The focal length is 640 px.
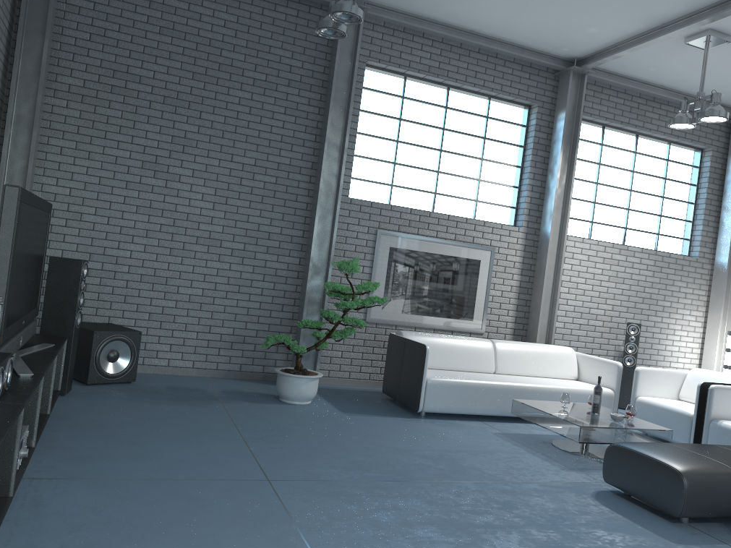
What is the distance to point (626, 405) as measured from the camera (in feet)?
25.2

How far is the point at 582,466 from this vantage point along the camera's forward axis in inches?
188

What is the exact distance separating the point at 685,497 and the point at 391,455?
1.81m

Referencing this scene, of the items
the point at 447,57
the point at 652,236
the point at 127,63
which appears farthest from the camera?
the point at 652,236

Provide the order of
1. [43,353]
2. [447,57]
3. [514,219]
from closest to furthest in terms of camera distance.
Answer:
1. [43,353]
2. [447,57]
3. [514,219]

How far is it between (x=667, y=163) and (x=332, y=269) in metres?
4.93

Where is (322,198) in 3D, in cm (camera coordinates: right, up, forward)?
(-43, 77, 652)

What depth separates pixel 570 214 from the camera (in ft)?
26.5

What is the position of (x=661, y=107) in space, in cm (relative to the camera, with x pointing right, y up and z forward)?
(381, 215, 827)

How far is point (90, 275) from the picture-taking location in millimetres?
5984

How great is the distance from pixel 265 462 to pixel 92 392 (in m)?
1.99

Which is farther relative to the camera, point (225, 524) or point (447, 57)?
point (447, 57)

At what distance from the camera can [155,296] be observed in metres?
6.19

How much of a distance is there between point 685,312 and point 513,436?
14.3 ft

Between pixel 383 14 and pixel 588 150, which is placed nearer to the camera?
pixel 383 14

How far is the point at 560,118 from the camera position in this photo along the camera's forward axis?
7.48m

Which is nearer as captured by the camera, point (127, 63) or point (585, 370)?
point (127, 63)

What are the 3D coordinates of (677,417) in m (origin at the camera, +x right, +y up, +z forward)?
(2.80, -1.29, 5.76)

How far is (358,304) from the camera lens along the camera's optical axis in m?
5.55

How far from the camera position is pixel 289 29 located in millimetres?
6543

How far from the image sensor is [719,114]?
610 centimetres

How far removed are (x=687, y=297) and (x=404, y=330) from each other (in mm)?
4437

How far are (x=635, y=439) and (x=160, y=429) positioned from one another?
352 cm
